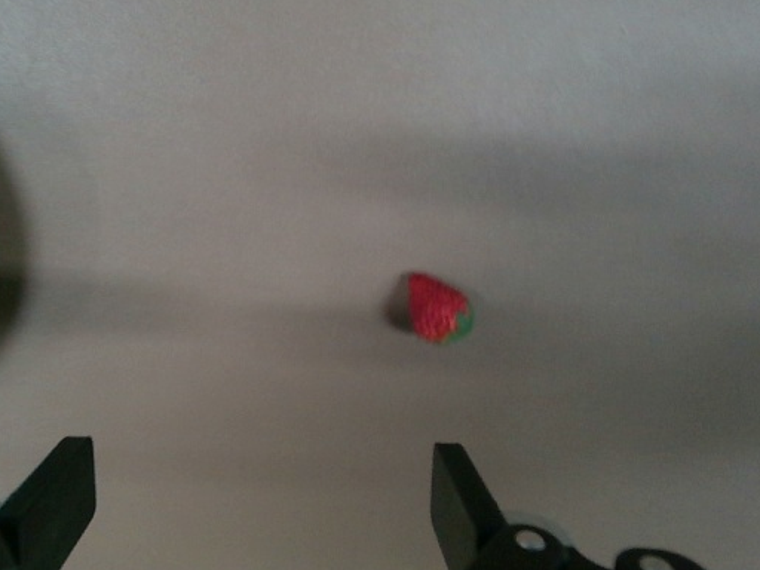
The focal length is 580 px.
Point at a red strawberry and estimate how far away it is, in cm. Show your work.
Position in the image: (438, 309)
Edge pixels: (408, 308), (469, 308)
Span in the image = 469 - 408 = 61 px
True span: about 3.0 cm
Depth = focal length * true span / span in the image = 580 * 3.0 / 61 = 28.5 cm
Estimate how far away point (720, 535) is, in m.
0.36
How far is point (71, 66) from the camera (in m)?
0.26
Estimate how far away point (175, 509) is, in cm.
32.9
